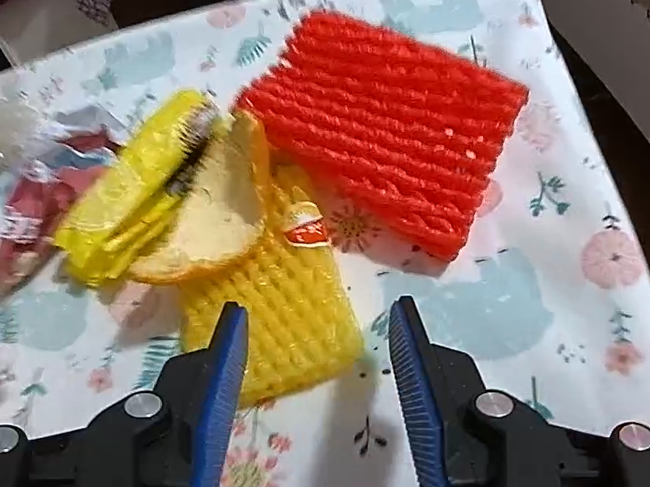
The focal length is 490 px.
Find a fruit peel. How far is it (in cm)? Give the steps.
Location: (212, 225)
Edges: (179, 283), (264, 136)
Span in pixels = √((264 − 179)² + (283 − 136)²) = 170 px
Physical span ≈ 5.5 cm
Depth = focal length × physical span / span in pixels = 490 × 5.5 / 170 = 15.9 cm
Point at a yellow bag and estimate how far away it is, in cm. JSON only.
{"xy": [141, 182], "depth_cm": 18.4}
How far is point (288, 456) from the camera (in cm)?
12.5
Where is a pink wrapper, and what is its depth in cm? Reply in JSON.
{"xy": [30, 213], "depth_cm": 18.1}
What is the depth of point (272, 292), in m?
0.149
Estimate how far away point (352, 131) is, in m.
0.161
